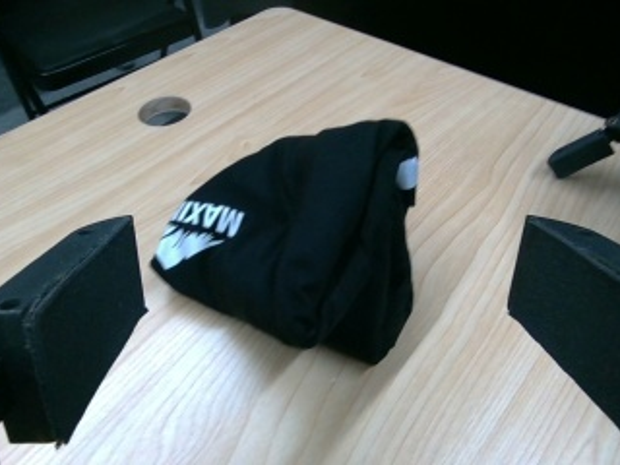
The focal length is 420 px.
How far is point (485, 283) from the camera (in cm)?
26.7
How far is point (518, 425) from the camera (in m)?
0.212
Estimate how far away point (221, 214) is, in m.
0.247
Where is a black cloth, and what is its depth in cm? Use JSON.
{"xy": [283, 248], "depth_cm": 19.6}
